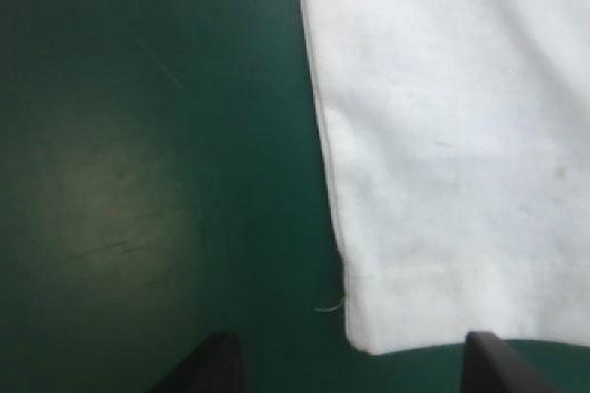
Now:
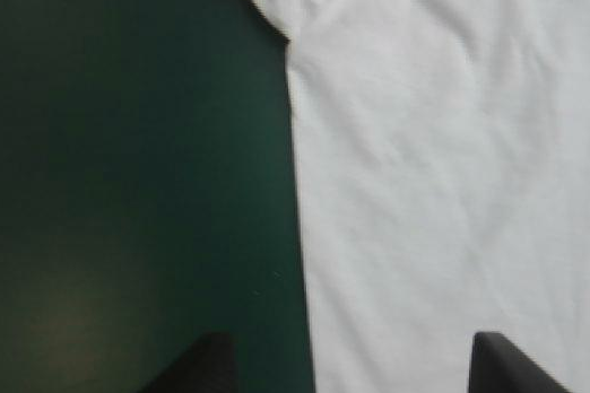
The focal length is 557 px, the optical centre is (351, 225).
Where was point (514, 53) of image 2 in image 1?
out of view
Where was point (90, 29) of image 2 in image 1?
out of view
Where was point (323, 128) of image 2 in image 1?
out of view
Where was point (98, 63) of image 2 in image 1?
out of view
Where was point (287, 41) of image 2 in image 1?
out of view
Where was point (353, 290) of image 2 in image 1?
out of view
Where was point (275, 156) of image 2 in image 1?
out of view
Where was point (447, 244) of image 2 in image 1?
out of view
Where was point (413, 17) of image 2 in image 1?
out of view
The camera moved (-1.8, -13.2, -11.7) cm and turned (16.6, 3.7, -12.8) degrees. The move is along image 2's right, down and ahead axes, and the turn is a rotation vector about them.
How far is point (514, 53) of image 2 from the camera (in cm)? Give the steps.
In image 1: out of view, so can't triangulate
Depth by eye ≈ 28.2 cm
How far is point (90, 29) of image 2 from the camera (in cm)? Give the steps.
In image 1: out of view, so can't triangulate
Depth by eye ≈ 26.8 cm
